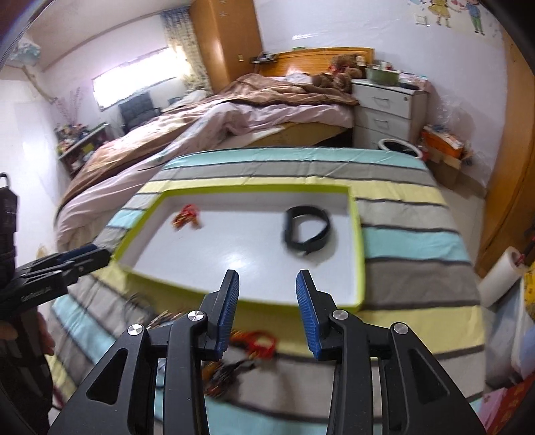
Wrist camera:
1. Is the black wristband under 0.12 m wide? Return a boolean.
True
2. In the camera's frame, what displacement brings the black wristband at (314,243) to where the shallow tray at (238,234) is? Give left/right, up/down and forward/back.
Left 0.081 m, up 0.007 m, forward 0.045 m
